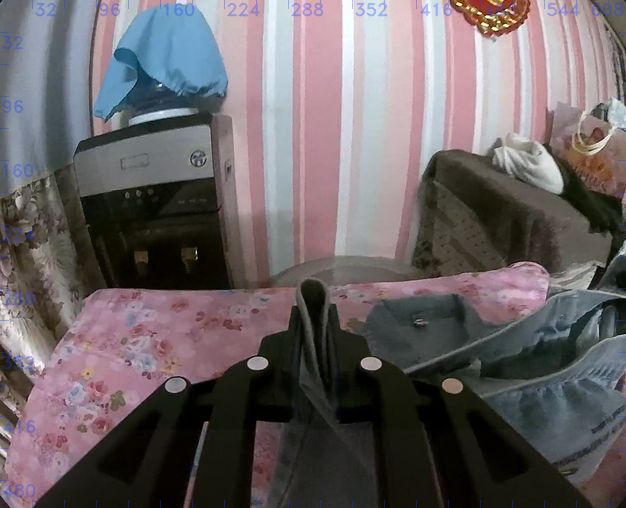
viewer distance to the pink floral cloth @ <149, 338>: 32 centimeters
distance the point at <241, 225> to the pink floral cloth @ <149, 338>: 59 centimeters
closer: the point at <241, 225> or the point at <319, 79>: the point at <319, 79>
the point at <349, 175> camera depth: 83 centimeters
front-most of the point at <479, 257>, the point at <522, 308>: the point at <522, 308>
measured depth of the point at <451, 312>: 35 centimeters
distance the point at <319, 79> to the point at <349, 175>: 33 centimeters
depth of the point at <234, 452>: 4 centimeters
